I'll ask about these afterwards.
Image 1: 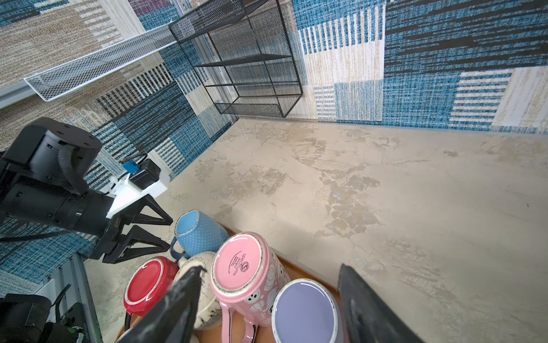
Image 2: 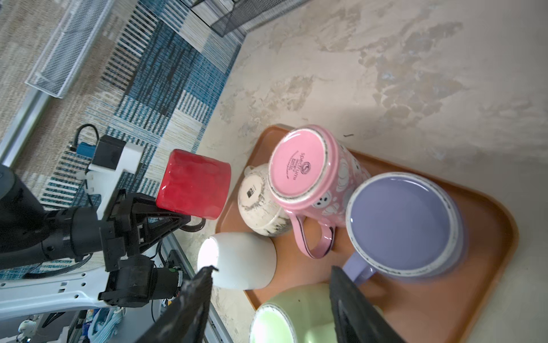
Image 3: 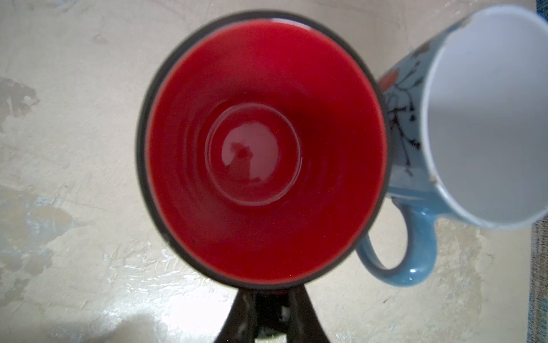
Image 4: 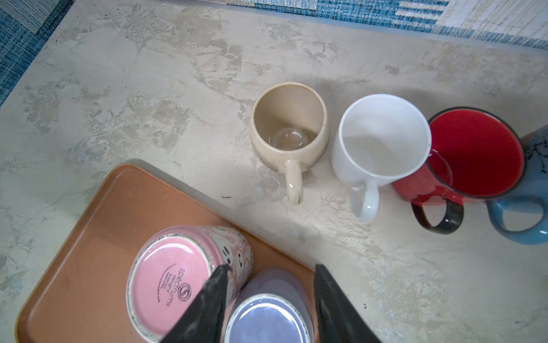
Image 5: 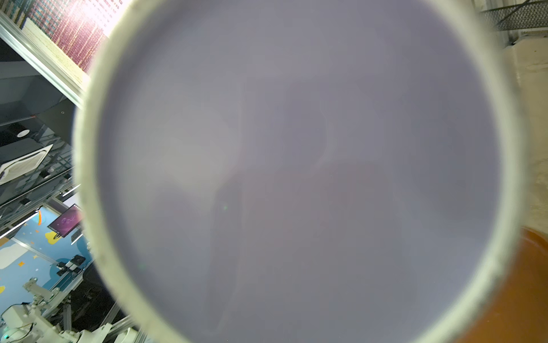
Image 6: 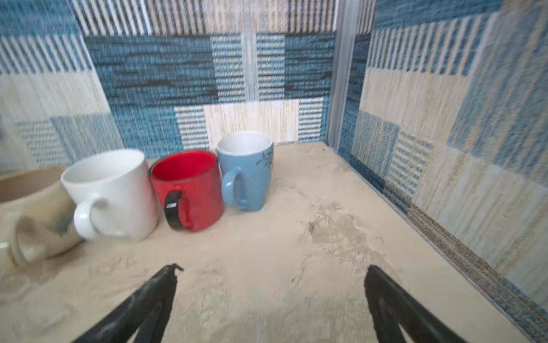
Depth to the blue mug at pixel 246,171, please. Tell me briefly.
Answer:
25.5 cm.
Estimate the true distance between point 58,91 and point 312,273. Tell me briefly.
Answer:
Somewhere around 61.3 cm.
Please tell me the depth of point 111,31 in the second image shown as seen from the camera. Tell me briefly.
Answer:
Looks like 54.6 cm.
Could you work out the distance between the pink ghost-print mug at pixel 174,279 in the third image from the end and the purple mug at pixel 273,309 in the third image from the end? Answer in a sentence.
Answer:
It comes to 8.7 cm.
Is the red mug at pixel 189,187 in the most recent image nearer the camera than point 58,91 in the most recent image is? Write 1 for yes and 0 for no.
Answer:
1
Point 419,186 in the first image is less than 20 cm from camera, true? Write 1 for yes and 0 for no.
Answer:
0
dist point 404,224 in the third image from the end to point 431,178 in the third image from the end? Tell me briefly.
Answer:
approx 9.1 cm
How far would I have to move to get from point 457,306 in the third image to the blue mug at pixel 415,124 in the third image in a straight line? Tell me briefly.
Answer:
Around 24.6 cm.
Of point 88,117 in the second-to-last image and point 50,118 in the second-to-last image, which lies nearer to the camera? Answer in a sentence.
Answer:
The closer one is point 88,117 in the second-to-last image.
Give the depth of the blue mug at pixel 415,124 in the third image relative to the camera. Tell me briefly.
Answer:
Depth: 7.0 cm.
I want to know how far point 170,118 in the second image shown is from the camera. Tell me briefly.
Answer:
About 68.6 cm from the camera.
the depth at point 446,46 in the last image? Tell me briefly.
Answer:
Somewhere near 25.9 cm.
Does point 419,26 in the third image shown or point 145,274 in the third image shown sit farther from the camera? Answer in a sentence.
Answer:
My answer is point 419,26 in the third image shown.
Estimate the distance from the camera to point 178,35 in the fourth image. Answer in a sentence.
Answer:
I'd estimate 39.4 cm.
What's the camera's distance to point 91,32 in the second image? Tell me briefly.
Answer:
49.9 cm from the camera.
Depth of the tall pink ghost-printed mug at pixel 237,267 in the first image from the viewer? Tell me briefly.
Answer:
About 24.9 cm from the camera.
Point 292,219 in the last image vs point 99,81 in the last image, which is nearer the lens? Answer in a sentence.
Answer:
Point 292,219 in the last image is closest.
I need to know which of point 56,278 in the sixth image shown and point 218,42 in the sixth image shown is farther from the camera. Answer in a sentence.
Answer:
Point 218,42 in the sixth image shown is the farther one.
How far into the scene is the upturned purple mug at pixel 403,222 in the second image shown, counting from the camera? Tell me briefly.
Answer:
Depth: 14.5 cm.
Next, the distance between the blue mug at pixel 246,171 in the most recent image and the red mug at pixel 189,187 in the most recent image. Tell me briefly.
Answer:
Around 7.2 cm.
